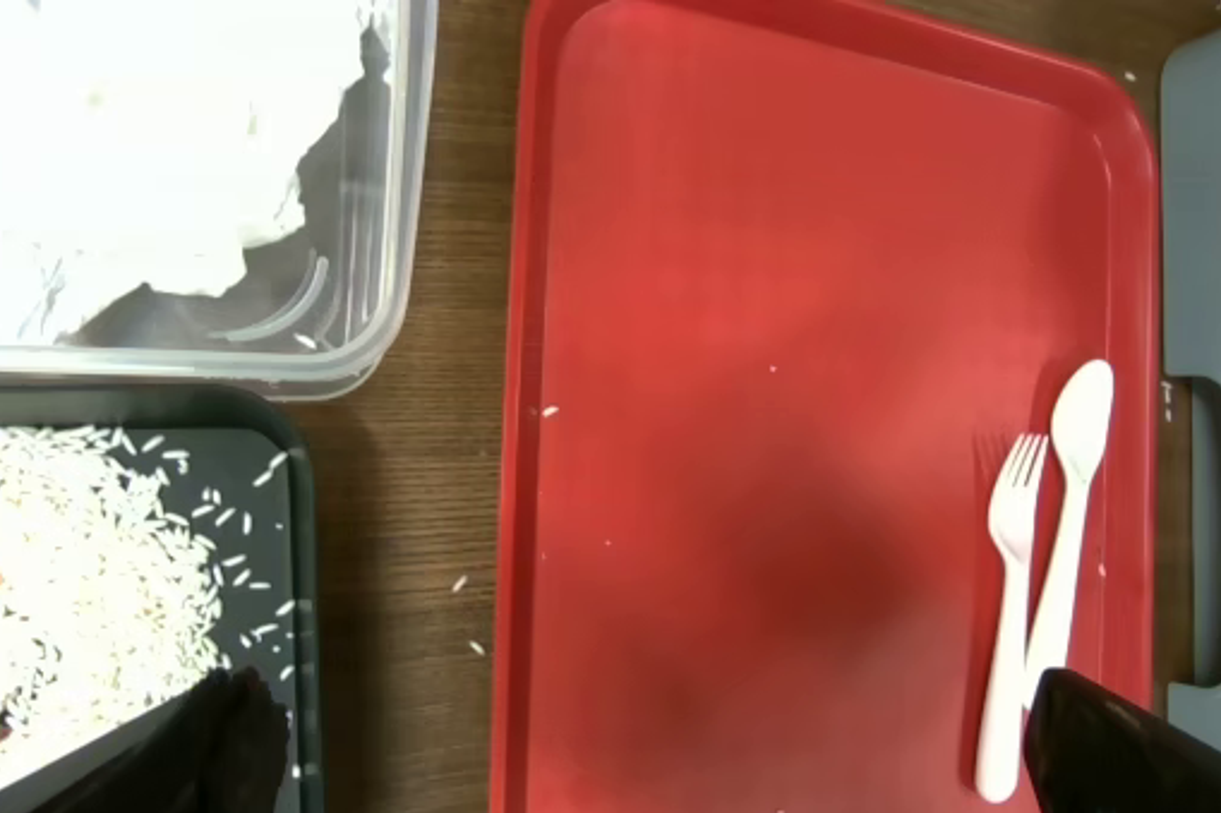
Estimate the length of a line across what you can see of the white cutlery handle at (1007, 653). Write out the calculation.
True size: about 10.2 cm
Endpoints: (993, 802), (1017, 564)
Size in the image = sqrt((1017 - 993)^2 + (802 - 564)^2) = 239 px
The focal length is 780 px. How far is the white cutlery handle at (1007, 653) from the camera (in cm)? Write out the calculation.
Depth = focal length * true size / size in the image = 780 * 10.2 / 239 = 33.3 cm
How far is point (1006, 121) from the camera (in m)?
0.347
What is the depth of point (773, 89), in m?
0.307
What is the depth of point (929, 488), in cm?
32.9
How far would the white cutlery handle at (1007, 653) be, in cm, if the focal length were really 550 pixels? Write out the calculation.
Depth = focal length * true size / size in the image = 550 * 10.2 / 239 = 23.5 cm
